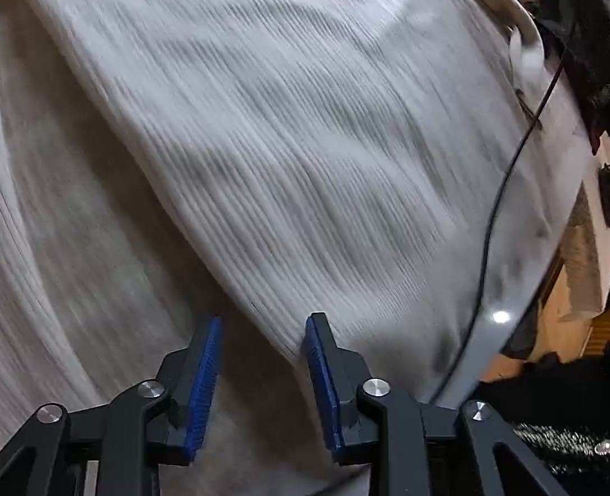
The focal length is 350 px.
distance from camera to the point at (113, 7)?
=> 108 mm
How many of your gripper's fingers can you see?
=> Two gripper fingers are visible.
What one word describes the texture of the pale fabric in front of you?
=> Ribbed
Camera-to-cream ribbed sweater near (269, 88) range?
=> 146 mm
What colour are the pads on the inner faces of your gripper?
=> Dark blue
